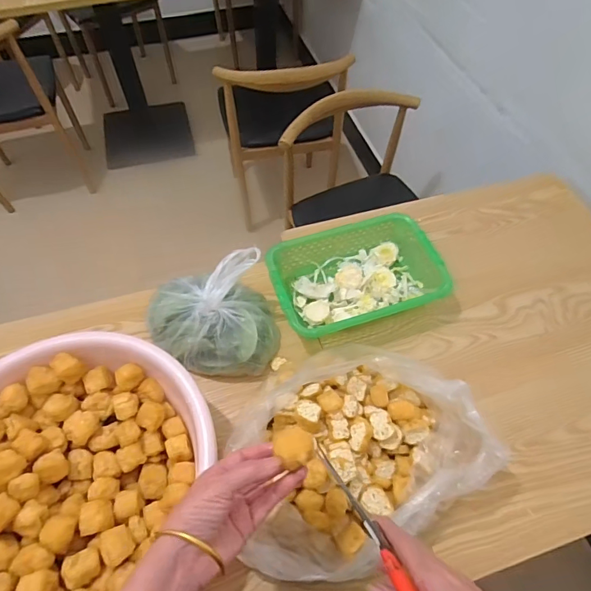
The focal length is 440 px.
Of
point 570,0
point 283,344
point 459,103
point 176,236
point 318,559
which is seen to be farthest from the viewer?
point 176,236

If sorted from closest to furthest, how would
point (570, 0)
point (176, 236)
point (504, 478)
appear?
point (504, 478) → point (570, 0) → point (176, 236)

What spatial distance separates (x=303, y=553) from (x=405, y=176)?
1.271 m

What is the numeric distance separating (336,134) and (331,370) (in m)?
1.075

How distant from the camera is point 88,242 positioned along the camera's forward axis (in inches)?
70.33

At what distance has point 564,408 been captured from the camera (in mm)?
656

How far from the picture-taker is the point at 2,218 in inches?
61.29

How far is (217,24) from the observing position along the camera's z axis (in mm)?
2288

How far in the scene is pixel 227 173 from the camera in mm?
2174

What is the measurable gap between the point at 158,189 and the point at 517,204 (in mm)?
1599

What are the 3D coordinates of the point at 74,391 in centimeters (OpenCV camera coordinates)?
(-29.5, 12.9, 58.5)

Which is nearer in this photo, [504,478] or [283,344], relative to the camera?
[504,478]

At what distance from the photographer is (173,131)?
6.701ft

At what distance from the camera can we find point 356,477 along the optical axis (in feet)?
1.731

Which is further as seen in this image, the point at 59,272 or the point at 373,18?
the point at 59,272

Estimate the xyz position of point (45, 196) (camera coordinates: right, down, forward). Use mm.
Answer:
(-953, -376, 1673)

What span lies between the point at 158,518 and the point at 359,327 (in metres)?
0.397

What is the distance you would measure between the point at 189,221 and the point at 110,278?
0.461 m

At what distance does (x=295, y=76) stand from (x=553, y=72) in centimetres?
65.3

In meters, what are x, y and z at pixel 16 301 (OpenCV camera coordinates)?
(-1.009, 0.021, 1.586)

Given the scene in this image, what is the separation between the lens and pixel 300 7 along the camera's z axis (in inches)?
85.05

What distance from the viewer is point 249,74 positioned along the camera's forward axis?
1.260 meters

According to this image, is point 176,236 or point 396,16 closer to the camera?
point 396,16
